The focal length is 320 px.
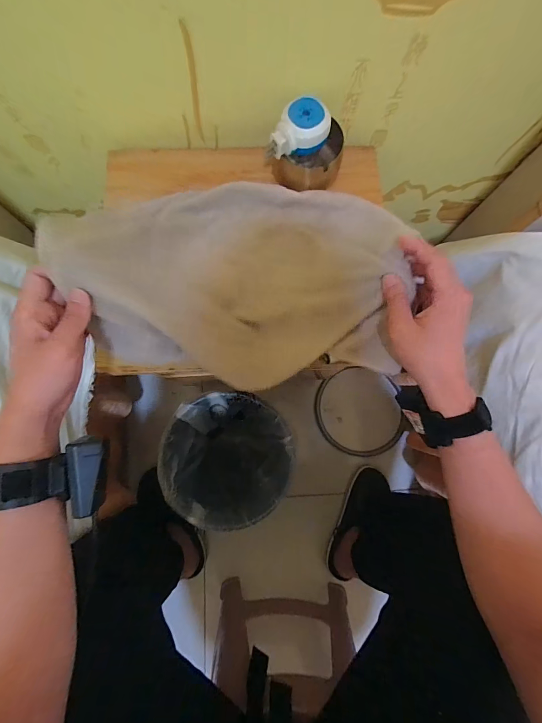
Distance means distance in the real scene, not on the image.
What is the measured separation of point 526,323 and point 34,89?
28.75 inches

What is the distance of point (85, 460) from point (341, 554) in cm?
66.4

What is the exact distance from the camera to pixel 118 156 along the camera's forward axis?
0.459 m

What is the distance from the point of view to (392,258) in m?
0.329

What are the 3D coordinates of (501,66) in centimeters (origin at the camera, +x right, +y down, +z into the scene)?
(30.7, -39.2, 41.9)

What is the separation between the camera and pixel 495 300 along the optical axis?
0.499 meters

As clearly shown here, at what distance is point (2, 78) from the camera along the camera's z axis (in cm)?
38.5

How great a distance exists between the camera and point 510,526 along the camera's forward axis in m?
0.281

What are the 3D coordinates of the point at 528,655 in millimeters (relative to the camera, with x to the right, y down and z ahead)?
(207, 236, 253)

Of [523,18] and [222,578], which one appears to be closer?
[523,18]

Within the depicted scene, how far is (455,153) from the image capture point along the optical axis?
0.523 m

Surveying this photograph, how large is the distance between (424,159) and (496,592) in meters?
0.613

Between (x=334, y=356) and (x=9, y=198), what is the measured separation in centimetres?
65.9

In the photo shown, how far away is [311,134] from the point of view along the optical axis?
388mm

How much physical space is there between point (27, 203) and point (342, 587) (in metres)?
1.083

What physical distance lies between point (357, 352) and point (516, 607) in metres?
0.266

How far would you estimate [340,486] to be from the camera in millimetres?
833

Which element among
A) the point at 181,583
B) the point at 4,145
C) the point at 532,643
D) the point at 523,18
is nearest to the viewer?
the point at 532,643

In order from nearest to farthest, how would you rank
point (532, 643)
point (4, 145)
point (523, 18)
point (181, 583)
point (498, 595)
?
point (532, 643) < point (498, 595) < point (523, 18) < point (4, 145) < point (181, 583)

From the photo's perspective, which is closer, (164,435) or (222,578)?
(164,435)

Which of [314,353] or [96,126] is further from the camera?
[96,126]

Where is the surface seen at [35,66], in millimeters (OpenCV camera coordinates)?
(-281, -353, 377)

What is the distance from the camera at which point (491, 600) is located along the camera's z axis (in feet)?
0.937
